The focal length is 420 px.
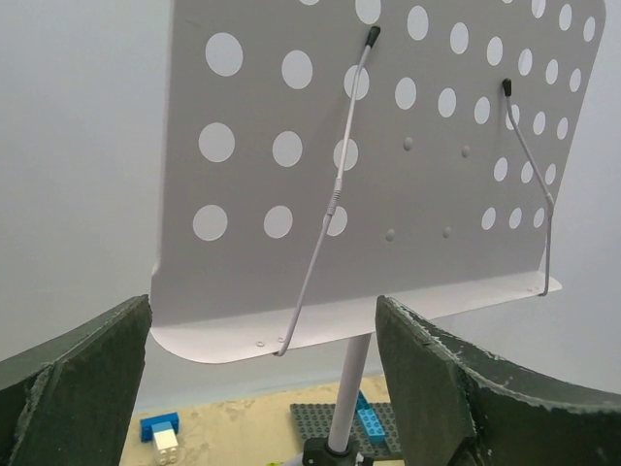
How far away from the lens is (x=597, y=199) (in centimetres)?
80.7

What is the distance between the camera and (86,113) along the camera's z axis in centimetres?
60.1

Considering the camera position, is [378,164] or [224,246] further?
[378,164]

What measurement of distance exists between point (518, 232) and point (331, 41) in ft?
0.908

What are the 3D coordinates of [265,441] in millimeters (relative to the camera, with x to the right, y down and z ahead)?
(-82, 374, 739)

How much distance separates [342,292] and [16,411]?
237mm

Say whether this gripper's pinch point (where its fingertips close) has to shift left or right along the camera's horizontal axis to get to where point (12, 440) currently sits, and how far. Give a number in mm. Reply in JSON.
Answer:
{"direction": "left", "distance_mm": 34}

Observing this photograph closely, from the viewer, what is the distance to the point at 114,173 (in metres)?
0.642

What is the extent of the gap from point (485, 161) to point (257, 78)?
21.6 cm

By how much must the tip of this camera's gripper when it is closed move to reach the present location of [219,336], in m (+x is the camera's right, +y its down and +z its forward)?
(-0.034, 0.032, 0.082)

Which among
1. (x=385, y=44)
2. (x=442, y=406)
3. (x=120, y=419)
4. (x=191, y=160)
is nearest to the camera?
(x=442, y=406)

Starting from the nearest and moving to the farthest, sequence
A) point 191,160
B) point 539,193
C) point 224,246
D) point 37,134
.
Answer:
point 191,160
point 224,246
point 539,193
point 37,134

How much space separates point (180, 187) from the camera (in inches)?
8.13

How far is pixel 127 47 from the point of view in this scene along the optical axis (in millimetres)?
600

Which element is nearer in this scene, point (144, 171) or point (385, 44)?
point (385, 44)

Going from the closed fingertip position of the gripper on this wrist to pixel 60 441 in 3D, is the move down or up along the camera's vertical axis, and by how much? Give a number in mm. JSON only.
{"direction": "down", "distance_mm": 18}

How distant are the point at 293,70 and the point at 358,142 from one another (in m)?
0.064

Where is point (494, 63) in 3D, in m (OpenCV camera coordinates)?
(0.138, -0.127, 0.322)

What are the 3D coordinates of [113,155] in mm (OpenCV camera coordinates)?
(-310, -121, 634)

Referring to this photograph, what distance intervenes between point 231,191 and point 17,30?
53.5 centimetres

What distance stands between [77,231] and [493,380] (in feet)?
2.284

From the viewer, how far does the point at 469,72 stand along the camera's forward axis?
0.308 meters

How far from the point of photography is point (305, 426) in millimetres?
766

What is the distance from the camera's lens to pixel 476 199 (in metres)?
0.354

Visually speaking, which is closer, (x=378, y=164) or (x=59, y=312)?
(x=378, y=164)

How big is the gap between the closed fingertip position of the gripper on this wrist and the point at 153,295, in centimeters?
9.5

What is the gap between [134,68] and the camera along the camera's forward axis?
0.612 m
